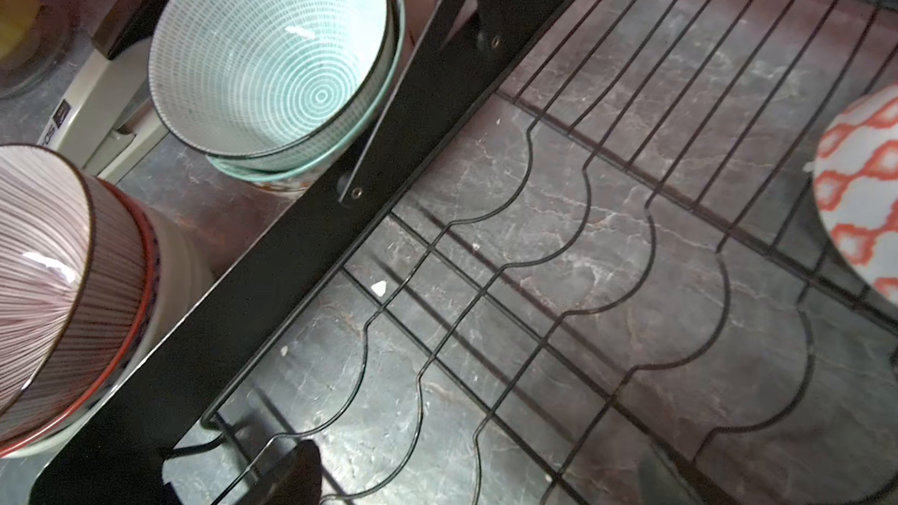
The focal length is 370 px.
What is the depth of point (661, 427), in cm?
16.8
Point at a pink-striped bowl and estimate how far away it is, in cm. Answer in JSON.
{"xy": [50, 241], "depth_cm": 17.5}
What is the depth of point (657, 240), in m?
0.192
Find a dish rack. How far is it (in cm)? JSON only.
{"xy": [555, 284], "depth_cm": 19.4}
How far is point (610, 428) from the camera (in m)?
0.171
